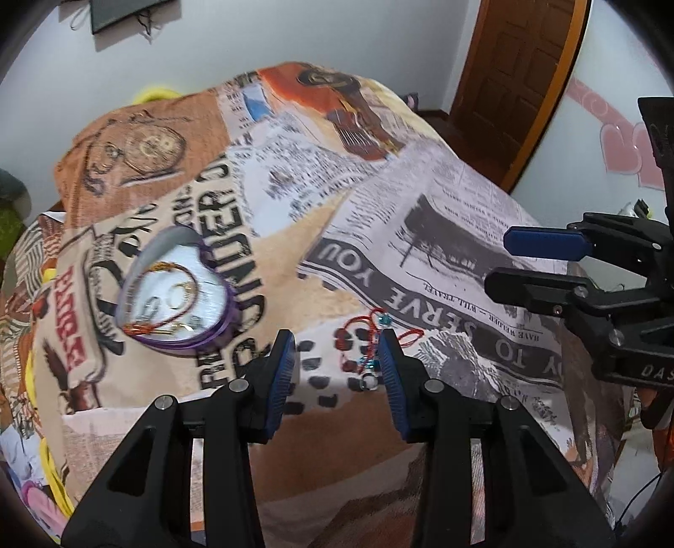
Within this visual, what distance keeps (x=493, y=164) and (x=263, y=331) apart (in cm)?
194.9

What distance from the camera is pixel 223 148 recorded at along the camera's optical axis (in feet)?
1.341

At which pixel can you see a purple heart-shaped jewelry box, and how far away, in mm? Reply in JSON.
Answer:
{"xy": [177, 291], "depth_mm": 168}

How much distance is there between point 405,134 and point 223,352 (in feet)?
1.495

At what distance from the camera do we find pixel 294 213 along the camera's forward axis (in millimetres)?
232

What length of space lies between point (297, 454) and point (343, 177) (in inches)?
8.74

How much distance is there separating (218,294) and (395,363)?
133mm

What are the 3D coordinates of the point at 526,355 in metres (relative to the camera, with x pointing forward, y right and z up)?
(0.133, 0.127, -0.056)

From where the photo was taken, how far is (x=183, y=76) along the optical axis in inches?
30.63

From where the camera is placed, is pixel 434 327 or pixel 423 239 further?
pixel 423 239

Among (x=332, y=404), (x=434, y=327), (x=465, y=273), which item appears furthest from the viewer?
(x=465, y=273)

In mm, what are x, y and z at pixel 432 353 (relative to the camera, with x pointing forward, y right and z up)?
(142, 57, -49)

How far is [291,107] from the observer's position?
0.465 meters

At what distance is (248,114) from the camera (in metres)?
0.483

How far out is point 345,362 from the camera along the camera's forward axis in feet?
0.455

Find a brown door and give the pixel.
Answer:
(514,80)

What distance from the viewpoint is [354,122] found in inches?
17.63

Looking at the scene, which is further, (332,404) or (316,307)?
(316,307)

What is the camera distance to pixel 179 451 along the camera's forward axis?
51 mm
